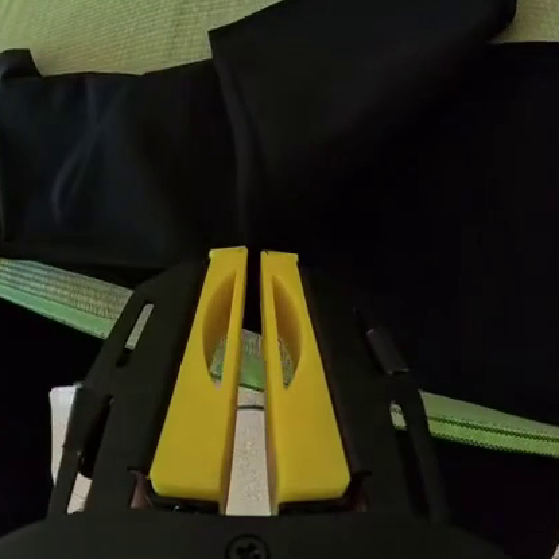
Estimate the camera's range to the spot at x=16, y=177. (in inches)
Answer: 13.7
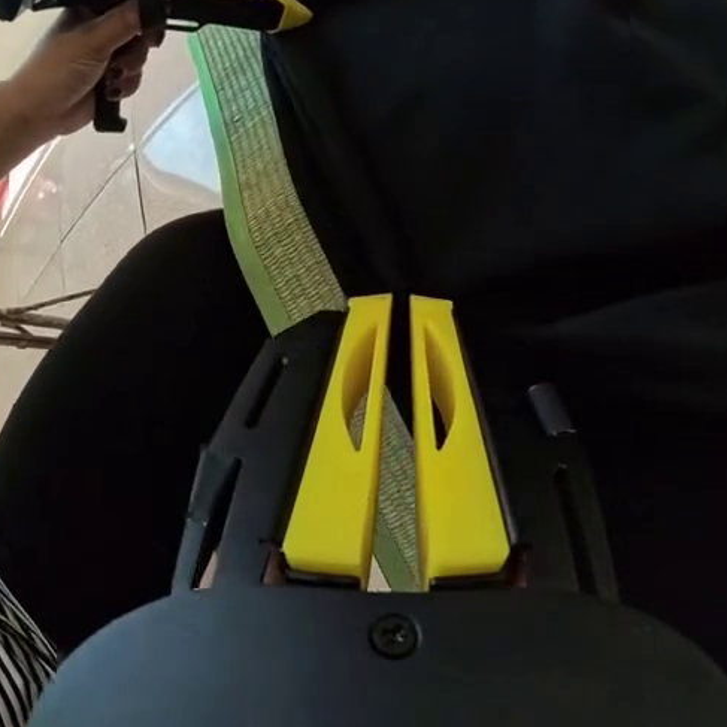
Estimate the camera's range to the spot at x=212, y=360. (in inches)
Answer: 10.4
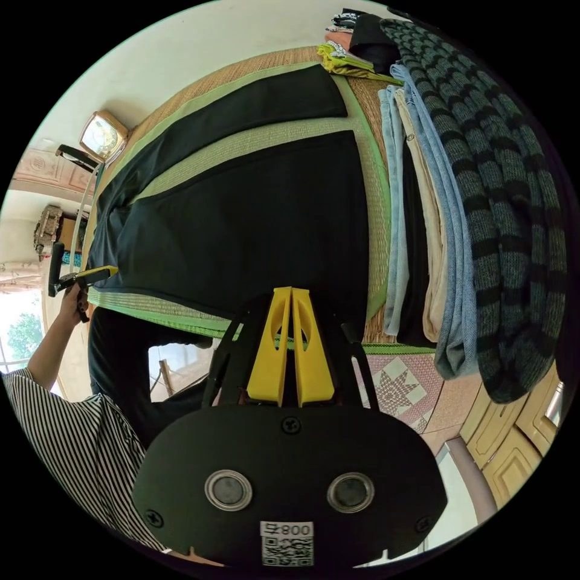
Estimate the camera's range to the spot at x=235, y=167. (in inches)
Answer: 8.9
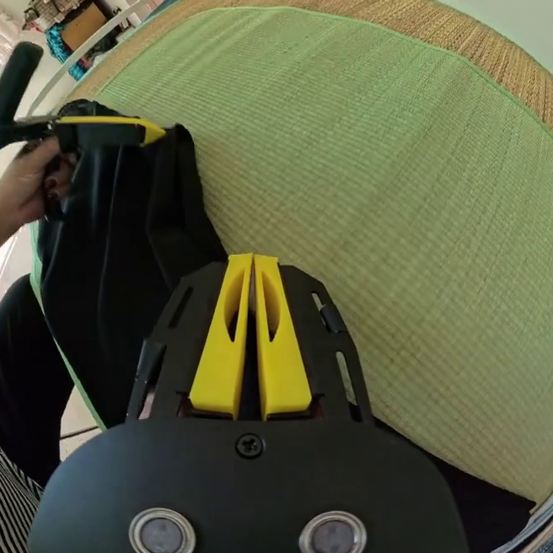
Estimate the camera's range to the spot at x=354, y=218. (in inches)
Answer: 8.7
